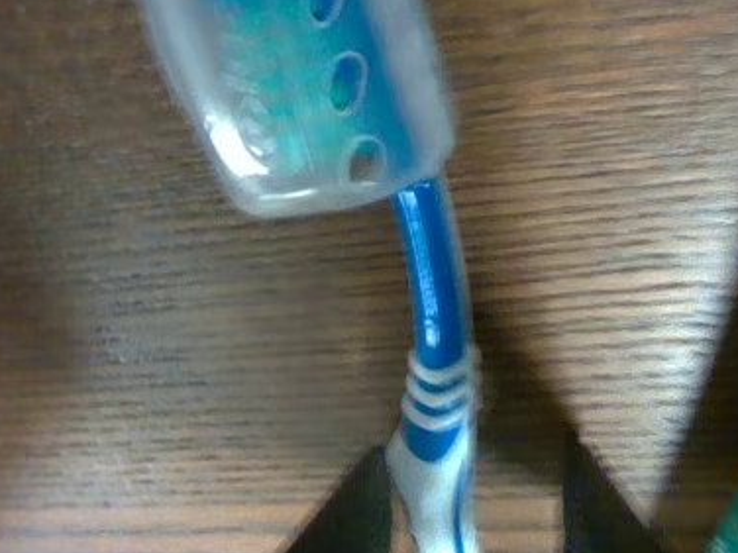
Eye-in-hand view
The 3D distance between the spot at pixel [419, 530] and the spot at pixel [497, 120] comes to 6cm.
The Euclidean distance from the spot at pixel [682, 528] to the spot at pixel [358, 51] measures 9cm.
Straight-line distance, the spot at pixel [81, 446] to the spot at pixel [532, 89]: 9cm.
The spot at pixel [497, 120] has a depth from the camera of 7cm.
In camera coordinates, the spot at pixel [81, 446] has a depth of 11cm.
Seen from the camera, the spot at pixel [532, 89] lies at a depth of 7cm.
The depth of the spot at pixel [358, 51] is 7cm.
